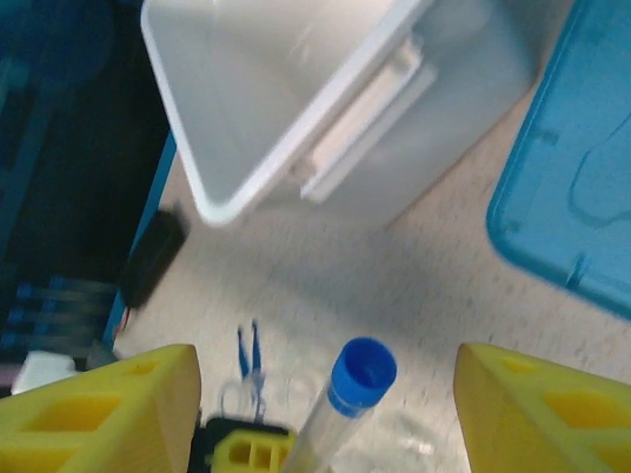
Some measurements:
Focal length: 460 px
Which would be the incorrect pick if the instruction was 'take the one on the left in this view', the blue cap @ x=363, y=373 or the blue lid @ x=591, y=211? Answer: the blue lid
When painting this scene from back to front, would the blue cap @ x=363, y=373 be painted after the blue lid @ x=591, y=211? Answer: yes
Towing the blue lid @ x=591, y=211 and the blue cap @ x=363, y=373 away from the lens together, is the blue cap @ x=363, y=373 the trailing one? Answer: yes
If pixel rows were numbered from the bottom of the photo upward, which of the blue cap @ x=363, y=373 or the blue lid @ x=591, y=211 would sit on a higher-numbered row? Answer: the blue lid
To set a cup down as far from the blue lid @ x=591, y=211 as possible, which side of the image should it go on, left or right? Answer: left
